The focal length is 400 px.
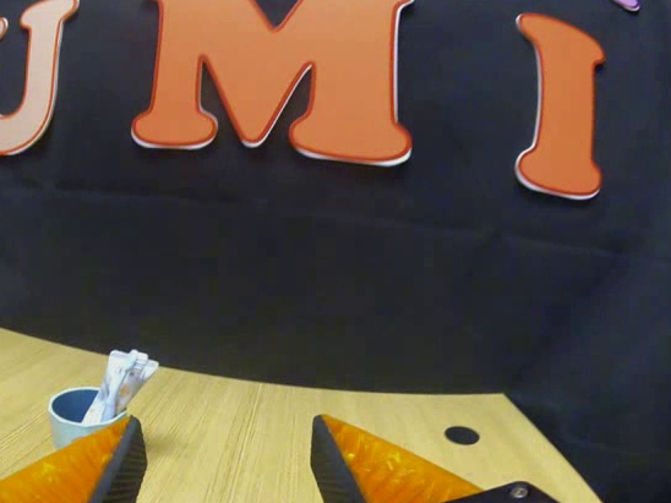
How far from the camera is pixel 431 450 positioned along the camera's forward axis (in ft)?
1.444

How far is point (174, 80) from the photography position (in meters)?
0.430

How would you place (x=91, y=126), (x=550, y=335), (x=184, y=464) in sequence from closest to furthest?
(x=184, y=464)
(x=91, y=126)
(x=550, y=335)

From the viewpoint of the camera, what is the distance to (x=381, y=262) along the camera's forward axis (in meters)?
0.523

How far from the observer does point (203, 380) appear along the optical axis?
0.544m

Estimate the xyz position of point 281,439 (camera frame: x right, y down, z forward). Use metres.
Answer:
(-0.052, 0.260, 0.427)

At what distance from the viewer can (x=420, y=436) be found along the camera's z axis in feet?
1.558

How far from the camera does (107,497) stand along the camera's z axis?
76mm

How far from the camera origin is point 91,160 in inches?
17.98

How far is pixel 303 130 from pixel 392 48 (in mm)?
172

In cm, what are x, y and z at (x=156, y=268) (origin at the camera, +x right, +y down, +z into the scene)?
(-25.2, 2.8, 51.3)

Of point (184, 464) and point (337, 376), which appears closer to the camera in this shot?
point (184, 464)

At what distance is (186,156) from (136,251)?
174 millimetres

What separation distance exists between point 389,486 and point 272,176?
0.437 meters

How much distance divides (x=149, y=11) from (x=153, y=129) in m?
0.200

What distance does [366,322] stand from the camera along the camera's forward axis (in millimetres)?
552

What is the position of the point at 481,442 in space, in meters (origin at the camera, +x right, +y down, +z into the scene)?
(0.227, 0.292, 0.470)

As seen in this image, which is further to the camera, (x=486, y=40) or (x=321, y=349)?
(x=321, y=349)

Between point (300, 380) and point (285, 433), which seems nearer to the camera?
point (285, 433)

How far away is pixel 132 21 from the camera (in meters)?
0.400

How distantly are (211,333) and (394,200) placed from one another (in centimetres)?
33.7

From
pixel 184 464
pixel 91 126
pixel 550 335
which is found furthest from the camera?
pixel 550 335

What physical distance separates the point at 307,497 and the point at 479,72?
0.593 meters
